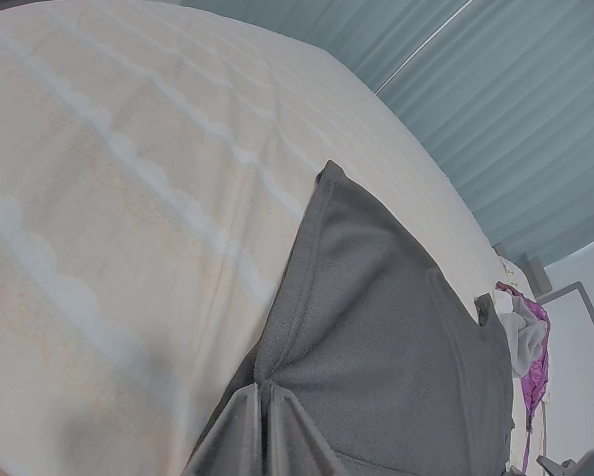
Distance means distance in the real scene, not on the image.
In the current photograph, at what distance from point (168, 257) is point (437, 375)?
0.25m

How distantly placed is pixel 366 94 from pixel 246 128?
91.8 cm

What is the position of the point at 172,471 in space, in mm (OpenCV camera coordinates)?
(-47, 92, 61)

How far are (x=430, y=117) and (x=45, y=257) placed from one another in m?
1.74

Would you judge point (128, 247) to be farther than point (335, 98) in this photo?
No

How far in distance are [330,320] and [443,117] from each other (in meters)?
1.66

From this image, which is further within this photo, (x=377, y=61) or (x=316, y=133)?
(x=377, y=61)

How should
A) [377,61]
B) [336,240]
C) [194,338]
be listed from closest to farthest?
[194,338], [336,240], [377,61]

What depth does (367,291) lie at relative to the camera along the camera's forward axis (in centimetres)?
18.7

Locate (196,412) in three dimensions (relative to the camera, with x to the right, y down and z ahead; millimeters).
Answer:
(-41, 74, 80)

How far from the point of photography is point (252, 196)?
169 millimetres

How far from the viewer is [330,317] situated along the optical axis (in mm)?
144

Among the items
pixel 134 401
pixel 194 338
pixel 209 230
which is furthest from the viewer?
pixel 209 230

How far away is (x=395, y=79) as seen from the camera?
1.30 metres

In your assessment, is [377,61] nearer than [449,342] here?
No

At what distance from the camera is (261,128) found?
22.8cm

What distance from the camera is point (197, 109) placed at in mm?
186

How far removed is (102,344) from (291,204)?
15.8 cm

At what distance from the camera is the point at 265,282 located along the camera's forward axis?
0.14m

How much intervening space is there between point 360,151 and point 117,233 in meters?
0.37

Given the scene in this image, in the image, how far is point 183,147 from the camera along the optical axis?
15.4cm

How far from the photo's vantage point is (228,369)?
9.9 centimetres

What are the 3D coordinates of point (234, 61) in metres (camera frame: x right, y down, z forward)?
(-0.082, -0.258, 0.302)
